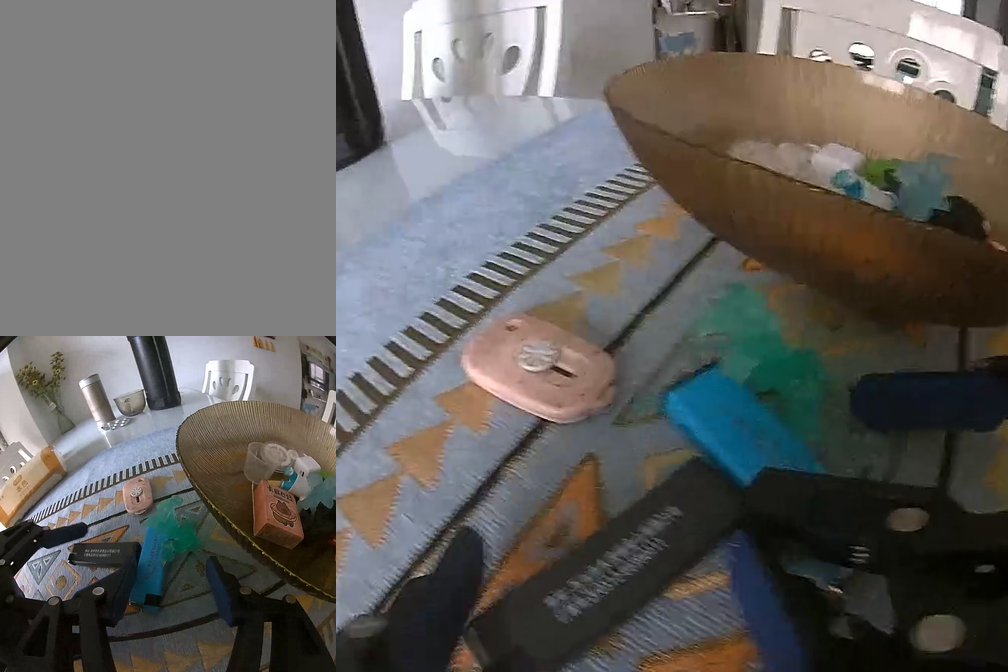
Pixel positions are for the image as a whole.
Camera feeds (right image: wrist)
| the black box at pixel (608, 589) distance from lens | 3.9 inches |
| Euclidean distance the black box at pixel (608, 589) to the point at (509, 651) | 1.1 inches |
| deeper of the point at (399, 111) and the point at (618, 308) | The point at (399, 111) |
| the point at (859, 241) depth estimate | 4.9 inches |
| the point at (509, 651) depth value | 3.3 inches |
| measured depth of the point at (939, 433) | 5.9 inches |
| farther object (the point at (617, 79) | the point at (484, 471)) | The point at (617, 79) |
